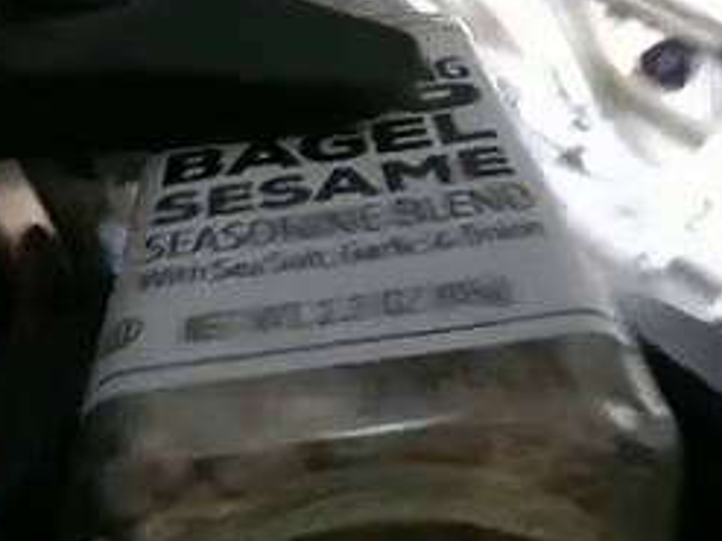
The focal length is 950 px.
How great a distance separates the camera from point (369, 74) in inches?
3.98

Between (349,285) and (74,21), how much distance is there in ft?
0.169

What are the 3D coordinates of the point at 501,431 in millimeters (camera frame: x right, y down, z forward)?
(9, 11, 67)

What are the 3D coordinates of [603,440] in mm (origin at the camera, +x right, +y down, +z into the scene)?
(16, 11, 68)

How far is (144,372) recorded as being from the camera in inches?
2.92

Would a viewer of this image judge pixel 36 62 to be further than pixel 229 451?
Yes

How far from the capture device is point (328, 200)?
0.093 metres

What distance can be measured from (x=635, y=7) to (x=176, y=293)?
3339 millimetres

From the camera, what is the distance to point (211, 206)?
0.095 m

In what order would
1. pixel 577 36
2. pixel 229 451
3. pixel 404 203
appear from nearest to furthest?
pixel 229 451
pixel 404 203
pixel 577 36

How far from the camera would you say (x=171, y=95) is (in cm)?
10.3

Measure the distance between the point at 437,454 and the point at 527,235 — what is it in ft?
0.080

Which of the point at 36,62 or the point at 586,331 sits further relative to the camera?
the point at 36,62

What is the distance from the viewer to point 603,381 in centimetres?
7.0

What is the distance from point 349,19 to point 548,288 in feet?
0.151

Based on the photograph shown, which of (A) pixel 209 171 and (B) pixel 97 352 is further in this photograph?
(A) pixel 209 171

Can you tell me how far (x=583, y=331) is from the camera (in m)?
0.074

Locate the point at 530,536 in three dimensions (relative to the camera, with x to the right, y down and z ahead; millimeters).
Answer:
(12, 18, 70)

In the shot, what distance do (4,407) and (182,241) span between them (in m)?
0.025

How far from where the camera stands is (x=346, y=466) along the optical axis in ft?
0.221

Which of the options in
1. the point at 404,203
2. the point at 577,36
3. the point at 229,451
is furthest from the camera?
the point at 577,36

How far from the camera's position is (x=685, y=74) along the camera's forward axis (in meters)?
3.415
